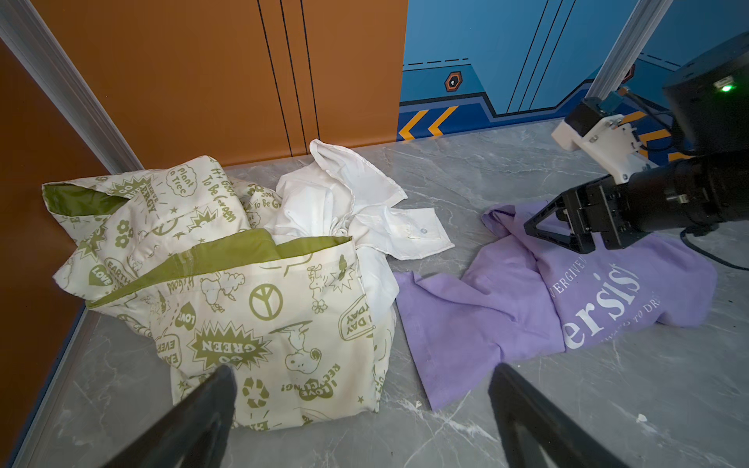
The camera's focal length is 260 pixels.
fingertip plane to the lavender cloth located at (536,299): 19.9 centimeters
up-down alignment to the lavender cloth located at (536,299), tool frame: 13.8 centimeters down
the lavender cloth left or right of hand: Right
